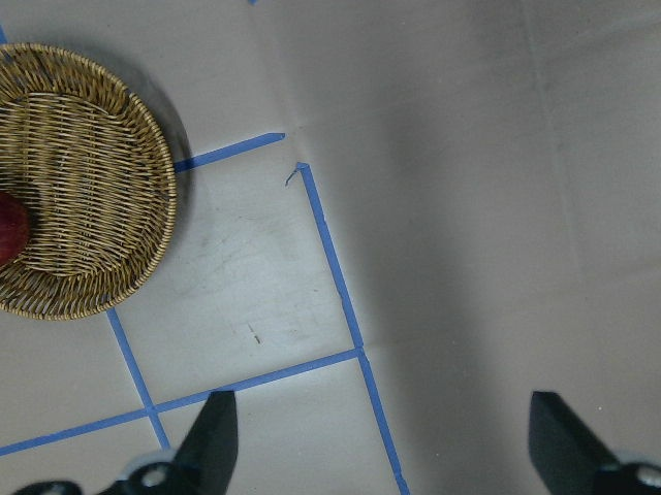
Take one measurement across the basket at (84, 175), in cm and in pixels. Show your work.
Real size ≈ 23.2 cm
Opposite edges: (89, 60), (89, 315)
Size in pixels = 315 − 60 = 255 px
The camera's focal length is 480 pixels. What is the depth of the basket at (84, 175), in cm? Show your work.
Depth = focal length × real size / size in pixels = 480 × 23.2 / 255 = 43.7 cm
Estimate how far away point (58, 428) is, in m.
0.514
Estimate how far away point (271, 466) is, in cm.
52.4
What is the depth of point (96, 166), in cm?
45.7
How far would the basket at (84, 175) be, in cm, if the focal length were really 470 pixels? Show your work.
Depth = focal length × real size / size in pixels = 470 × 23.2 / 255 = 42.8 cm
